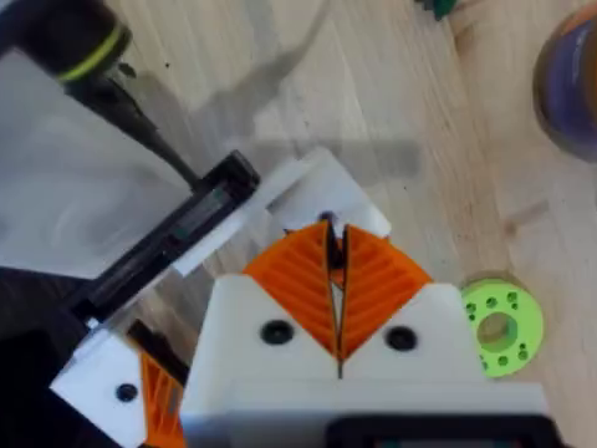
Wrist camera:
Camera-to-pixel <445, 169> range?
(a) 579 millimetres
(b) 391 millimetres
b
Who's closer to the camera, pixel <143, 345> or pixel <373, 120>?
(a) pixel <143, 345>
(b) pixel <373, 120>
a
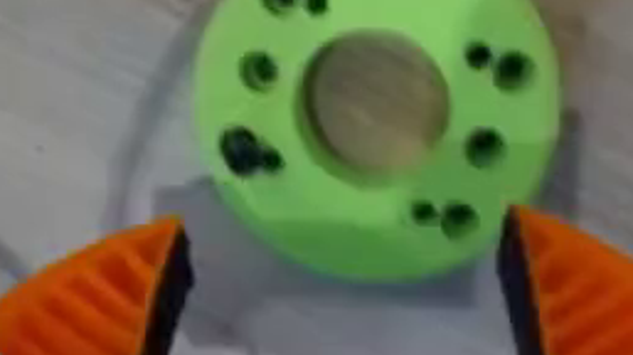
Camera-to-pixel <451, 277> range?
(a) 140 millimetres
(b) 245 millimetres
b
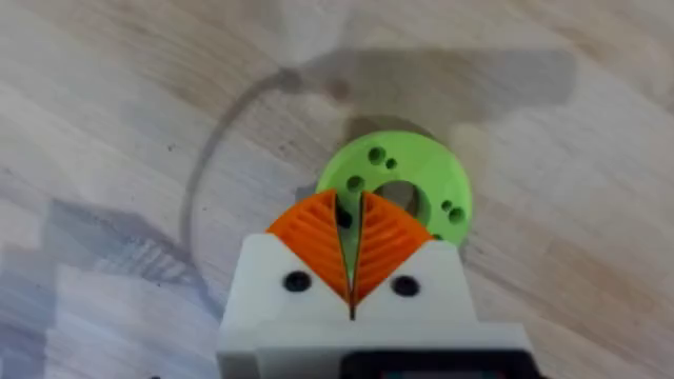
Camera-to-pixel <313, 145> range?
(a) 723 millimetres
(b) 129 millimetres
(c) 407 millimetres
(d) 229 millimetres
d
